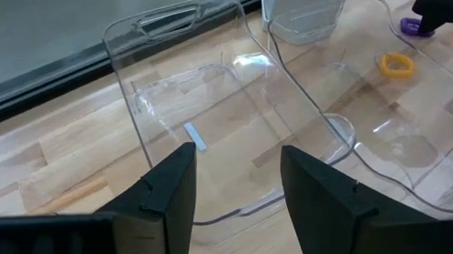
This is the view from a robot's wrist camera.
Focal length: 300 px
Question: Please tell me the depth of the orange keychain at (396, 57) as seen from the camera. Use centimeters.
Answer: 45.3 cm

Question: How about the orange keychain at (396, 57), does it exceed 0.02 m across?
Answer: yes

